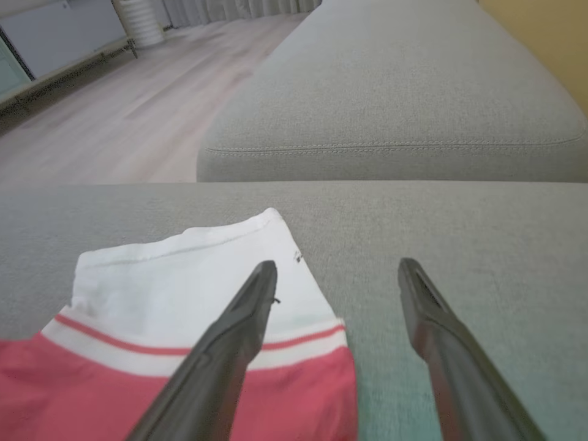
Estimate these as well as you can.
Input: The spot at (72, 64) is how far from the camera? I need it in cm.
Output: Maybe 217.6 centimeters.
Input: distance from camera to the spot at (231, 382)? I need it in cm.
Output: Its depth is about 7.0 centimeters.
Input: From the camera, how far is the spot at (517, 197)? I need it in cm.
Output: Depth: 21.1 centimeters.
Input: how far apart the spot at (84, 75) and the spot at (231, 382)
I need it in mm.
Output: Just about 3155 millimeters.
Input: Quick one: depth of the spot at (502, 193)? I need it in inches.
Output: Approximately 8.6 inches.
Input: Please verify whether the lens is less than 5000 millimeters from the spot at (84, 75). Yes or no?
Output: Yes.
